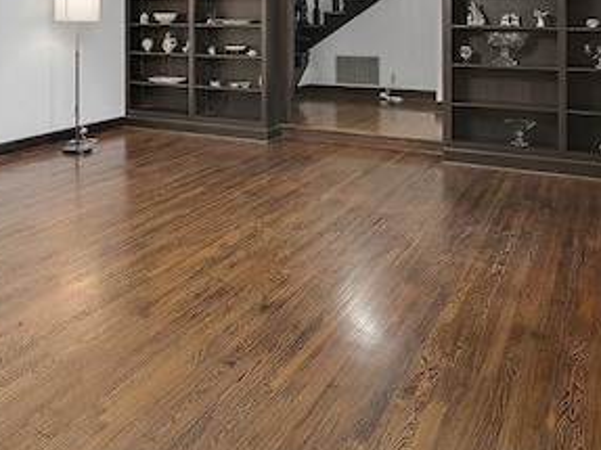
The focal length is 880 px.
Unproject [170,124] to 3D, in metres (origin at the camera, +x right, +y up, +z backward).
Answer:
(-1.33, 1.03, -8.95)

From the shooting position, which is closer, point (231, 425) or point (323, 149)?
point (231, 425)

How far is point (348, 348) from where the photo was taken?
332cm

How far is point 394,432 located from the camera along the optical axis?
2662mm

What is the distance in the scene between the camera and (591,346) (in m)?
3.45

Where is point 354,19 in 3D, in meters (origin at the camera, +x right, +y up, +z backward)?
(0.73, 2.82, -12.35)

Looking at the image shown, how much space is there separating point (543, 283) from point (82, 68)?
5466 millimetres

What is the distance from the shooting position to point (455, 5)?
7.56 metres

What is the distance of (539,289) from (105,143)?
505 cm

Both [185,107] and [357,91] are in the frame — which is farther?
[357,91]

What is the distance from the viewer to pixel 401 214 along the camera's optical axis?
5580mm

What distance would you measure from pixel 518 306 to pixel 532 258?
856 mm

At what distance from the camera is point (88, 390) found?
283cm

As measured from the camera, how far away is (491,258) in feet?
15.2

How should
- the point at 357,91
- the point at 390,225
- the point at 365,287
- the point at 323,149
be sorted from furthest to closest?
the point at 357,91
the point at 323,149
the point at 390,225
the point at 365,287

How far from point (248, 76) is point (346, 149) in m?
1.43

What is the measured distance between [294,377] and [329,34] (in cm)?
986

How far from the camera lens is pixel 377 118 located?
32.5ft

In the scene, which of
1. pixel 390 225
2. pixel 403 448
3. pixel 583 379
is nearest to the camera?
pixel 403 448

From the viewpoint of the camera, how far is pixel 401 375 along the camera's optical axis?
10.1 feet

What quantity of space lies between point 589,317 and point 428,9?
28.5 feet

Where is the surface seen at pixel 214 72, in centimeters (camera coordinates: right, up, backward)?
(-88, 157, -902)

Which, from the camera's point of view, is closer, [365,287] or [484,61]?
[365,287]
